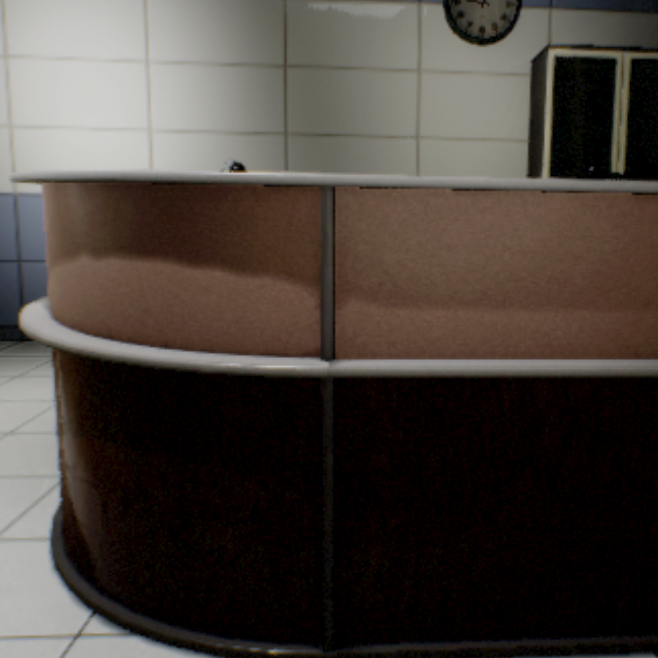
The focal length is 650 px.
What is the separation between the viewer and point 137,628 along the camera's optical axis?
6.13ft

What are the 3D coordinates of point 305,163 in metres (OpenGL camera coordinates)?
(-0.14, 1.29, -5.02)

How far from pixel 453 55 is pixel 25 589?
4252mm

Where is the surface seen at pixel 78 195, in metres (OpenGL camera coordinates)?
(-0.63, 0.36, -1.81)

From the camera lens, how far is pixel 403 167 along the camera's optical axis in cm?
495

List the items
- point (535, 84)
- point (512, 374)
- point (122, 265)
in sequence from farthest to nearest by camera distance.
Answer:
1. point (535, 84)
2. point (122, 265)
3. point (512, 374)

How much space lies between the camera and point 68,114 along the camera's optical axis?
5.14m

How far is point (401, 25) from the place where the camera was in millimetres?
4733

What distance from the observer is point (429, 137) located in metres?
4.88

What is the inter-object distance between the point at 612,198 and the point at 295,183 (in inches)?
28.6

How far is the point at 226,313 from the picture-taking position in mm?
1602

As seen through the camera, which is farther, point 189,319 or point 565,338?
point 189,319

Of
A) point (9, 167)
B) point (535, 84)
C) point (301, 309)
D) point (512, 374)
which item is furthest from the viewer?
point (9, 167)

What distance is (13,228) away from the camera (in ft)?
17.6

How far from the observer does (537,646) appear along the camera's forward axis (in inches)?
64.1

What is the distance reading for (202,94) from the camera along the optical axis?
4999 millimetres

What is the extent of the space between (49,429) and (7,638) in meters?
1.69

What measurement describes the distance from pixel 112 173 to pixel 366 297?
0.64 metres

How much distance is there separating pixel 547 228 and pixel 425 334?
1.25 ft

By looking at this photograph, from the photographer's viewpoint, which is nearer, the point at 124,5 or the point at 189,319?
the point at 189,319

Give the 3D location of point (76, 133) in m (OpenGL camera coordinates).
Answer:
(-1.82, 1.49, -5.16)

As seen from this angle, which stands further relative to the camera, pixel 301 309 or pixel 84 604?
pixel 84 604

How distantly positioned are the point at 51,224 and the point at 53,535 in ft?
3.38
